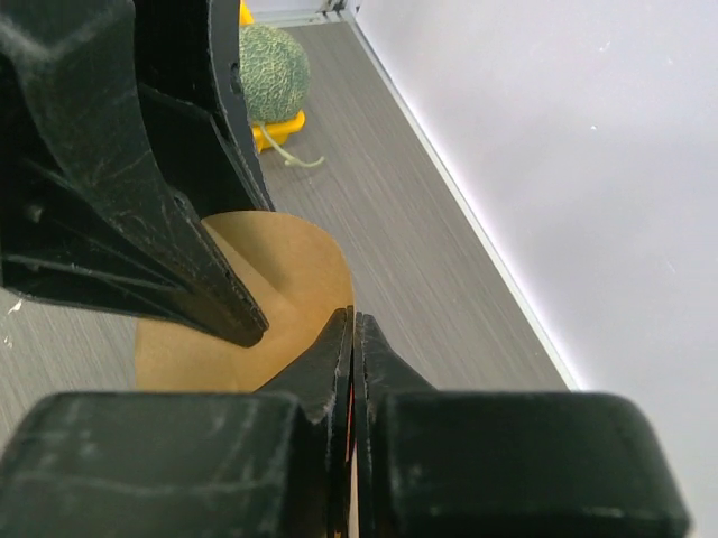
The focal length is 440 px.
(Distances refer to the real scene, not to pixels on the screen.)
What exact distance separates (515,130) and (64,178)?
63.5 cm

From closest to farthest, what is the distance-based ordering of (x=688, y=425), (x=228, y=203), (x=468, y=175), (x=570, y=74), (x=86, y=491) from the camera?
(x=86, y=491) < (x=228, y=203) < (x=570, y=74) < (x=688, y=425) < (x=468, y=175)

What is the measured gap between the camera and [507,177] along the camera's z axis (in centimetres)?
66.9

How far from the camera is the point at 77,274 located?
0.441 feet

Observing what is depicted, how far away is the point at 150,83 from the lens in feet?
0.392

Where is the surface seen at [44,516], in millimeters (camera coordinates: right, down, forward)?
(-21, 16, 29)

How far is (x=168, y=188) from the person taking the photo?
107 millimetres

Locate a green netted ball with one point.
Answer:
(273, 72)

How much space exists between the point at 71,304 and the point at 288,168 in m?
0.519

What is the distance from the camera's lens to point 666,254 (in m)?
0.527

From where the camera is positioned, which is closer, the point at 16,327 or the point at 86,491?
the point at 86,491

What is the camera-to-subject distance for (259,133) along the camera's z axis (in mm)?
563

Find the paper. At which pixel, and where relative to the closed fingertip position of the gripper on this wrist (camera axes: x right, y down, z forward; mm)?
(269, 303), offset (-29, -6, 6)

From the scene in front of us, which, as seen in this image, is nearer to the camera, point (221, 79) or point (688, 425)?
point (221, 79)

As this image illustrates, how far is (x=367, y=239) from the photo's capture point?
2.090 feet

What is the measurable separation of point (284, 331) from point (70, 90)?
0.104 m

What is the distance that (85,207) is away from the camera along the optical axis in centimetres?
11.1

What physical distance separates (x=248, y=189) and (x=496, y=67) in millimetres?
589

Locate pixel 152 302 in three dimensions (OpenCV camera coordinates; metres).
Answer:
(-0.069, 0.011, 0.145)
